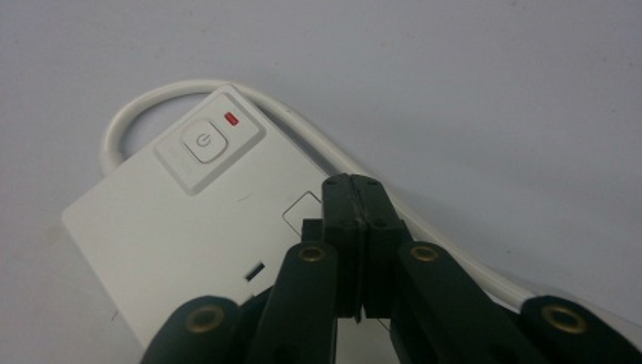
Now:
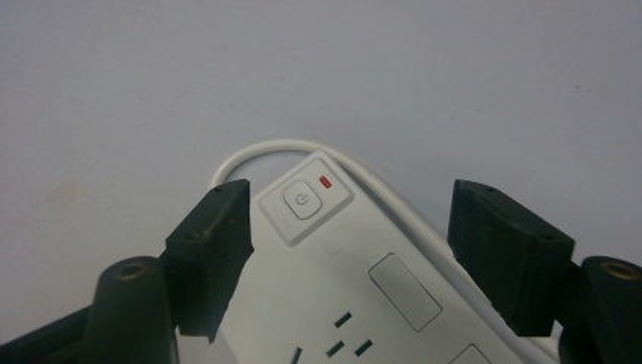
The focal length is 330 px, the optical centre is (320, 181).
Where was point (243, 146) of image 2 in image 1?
[146, 91]
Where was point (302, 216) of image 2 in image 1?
[204, 159]
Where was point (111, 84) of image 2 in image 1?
out of view
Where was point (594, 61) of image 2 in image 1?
out of view
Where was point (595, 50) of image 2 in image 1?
out of view
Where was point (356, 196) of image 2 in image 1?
[268, 132]
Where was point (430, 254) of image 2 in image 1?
hidden
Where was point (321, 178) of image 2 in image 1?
[227, 114]
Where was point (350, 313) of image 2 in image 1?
[263, 263]
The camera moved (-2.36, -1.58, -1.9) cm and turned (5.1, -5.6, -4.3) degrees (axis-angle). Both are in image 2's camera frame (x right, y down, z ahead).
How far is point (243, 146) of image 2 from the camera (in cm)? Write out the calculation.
In image 1: (146, 91)
Lens distortion: small
With the camera's turn undone = (146, 91) rotated by (-5.1, 5.6, 4.3) degrees = (194, 114)
Disparity in x = 194 - 243 = -49 px
Pixels from centre = 194 - 320 = -126 px
Depth = (focal length · move right - pixels from centre · move ahead) / disparity = (330 · (-2.36) - (-126) · (-1.9)) / (-49) = (-778.8 - 239.4) / (-49) = -1018.2 / (-49) = 20.8 cm
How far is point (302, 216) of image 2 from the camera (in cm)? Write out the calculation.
In image 1: (204, 159)
Lens distortion: small
With the camera's turn undone = (204, 159) rotated by (-5.1, 5.6, 4.3) degrees = (240, 181)
Disparity in x = 240 - 302 = -62 px
Pixels from centre = 240 - 320 = -80 px
Depth = (focal length · move right - pixels from centre · move ahead) / disparity = (330 · (-2.36) - (-80) · (-1.9)) / (-62) = (-778.8 - 152) / (-62) = -930.8 / (-62) = 15.0 cm
